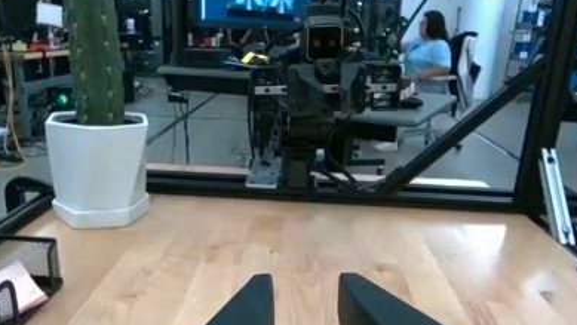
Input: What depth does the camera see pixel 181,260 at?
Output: 55.2 cm
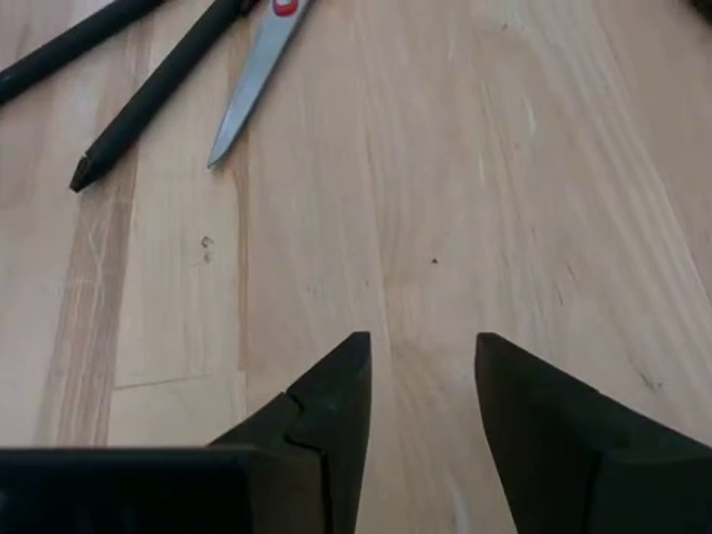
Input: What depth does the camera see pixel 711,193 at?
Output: 14.3 cm
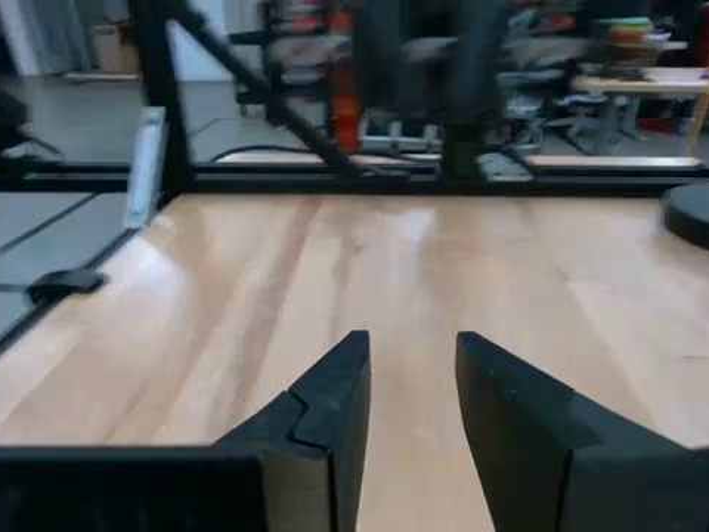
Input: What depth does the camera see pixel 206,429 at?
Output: 27.1 cm
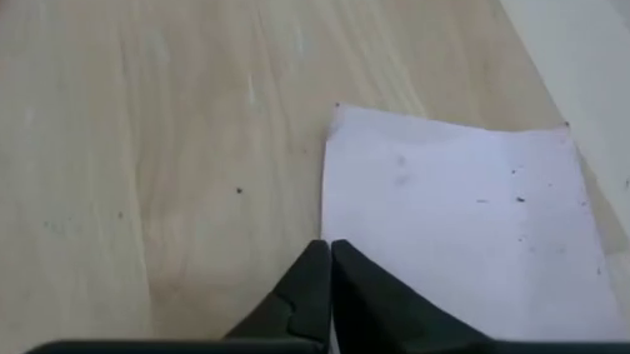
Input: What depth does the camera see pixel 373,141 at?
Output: 13.3 cm
